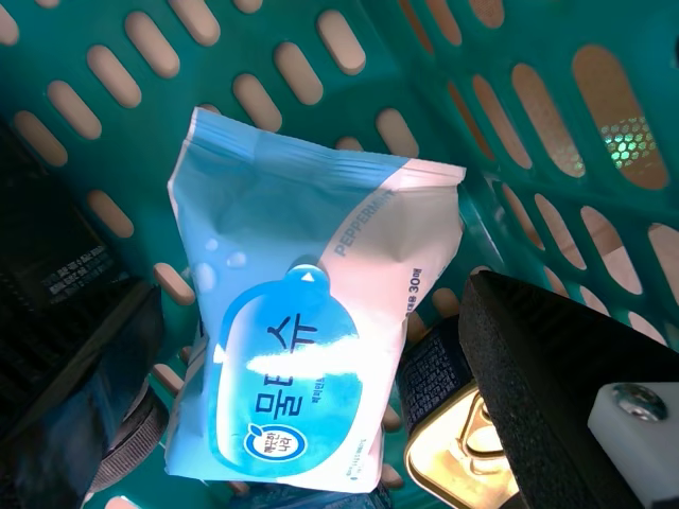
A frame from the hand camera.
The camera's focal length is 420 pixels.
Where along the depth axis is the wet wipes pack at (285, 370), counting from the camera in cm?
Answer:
12.2
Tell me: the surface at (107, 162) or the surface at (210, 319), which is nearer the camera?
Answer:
surface at (210, 319)
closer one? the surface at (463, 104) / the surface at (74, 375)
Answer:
surface at (74, 375)
